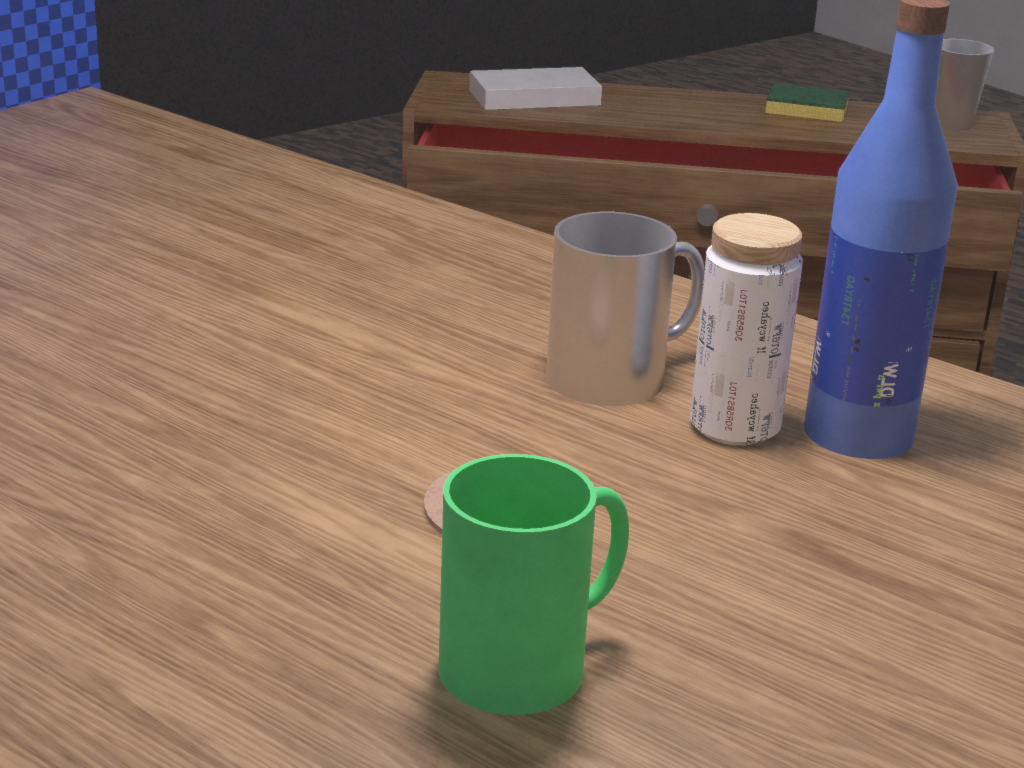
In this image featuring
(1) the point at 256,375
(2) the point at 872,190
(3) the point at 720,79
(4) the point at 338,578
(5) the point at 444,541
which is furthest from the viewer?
(3) the point at 720,79

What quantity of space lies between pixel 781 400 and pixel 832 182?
38.94 inches

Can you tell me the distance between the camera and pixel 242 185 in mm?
1553

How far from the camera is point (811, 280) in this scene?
221.7 centimetres

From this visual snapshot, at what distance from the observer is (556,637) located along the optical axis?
2.813ft

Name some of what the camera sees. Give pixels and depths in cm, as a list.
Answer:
- bottle (886, 257): 106.9 cm

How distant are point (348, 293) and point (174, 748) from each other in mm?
568

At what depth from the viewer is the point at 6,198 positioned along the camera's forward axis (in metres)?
1.50

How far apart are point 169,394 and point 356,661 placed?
13.43 inches

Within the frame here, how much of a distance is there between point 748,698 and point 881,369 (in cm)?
29.9

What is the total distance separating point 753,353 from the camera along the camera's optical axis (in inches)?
43.52

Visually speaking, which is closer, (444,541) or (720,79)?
(444,541)

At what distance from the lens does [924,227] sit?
106.1 cm

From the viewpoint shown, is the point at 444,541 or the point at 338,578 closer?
the point at 444,541

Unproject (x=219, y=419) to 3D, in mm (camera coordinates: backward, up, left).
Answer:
(-1145, -24, 199)

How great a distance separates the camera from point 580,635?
34.46 inches

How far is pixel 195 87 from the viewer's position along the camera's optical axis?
3804 mm

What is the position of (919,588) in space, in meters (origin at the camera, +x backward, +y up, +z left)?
(-0.995, -0.121, -0.241)
